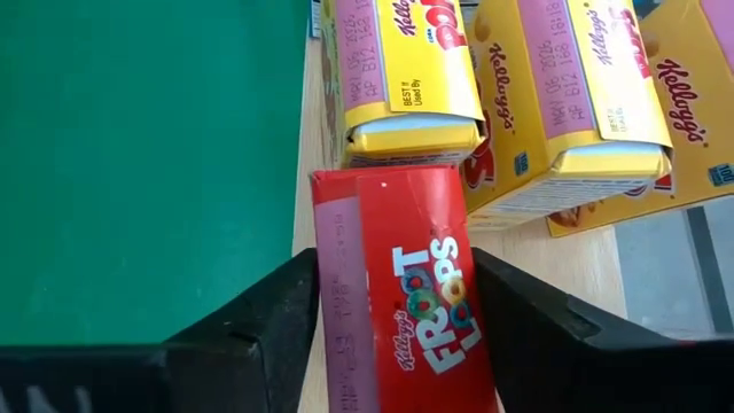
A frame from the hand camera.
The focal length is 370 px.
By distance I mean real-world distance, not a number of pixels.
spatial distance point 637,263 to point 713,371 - 59.5 inches.
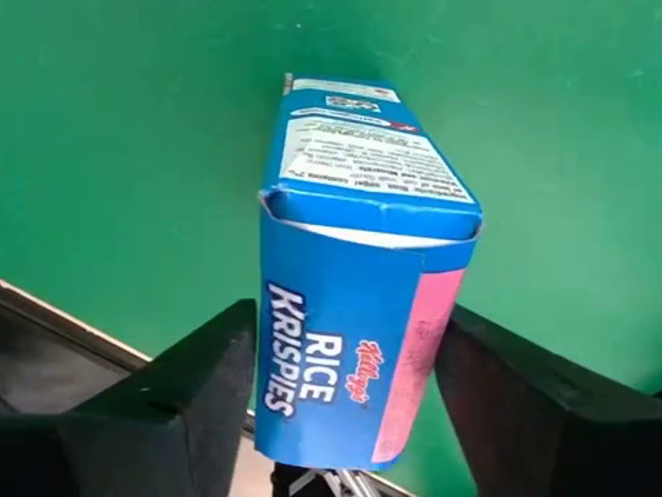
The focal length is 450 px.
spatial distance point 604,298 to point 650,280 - 0.9 inches.
